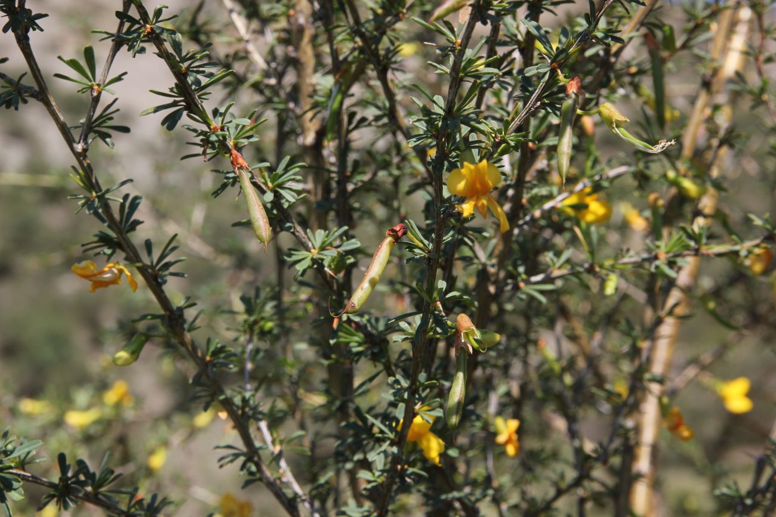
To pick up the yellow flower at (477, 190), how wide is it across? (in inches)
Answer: 0.7in
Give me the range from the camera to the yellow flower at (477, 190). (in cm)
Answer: 25.2cm
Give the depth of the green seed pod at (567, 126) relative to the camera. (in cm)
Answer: 24.9cm
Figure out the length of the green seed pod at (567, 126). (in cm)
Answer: 3.3cm
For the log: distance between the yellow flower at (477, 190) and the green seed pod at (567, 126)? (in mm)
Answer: 34mm
